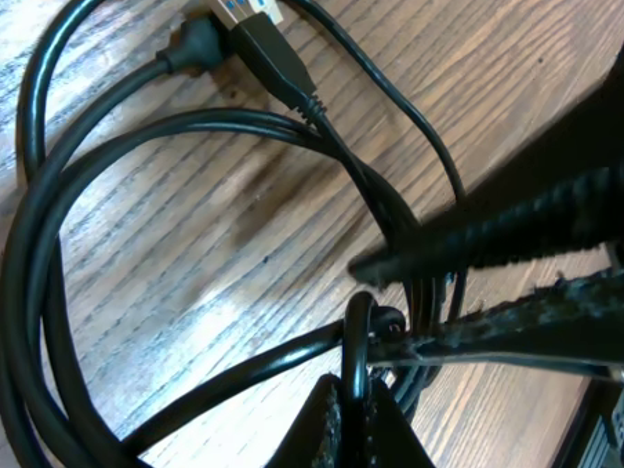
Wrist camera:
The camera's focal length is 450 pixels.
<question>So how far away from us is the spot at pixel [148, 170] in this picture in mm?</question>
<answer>I'd say 142 mm.</answer>
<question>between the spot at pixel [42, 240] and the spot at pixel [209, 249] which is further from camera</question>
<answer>The more distant is the spot at pixel [209, 249].</answer>
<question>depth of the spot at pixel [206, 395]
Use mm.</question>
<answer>About 101 mm.</answer>
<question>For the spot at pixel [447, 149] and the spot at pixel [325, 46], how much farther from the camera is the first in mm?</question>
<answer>About 55 mm.</answer>
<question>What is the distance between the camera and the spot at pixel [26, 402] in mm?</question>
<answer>About 103 mm from the camera.</answer>
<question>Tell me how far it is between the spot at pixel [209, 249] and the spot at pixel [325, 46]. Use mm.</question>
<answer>Just about 89 mm.</answer>
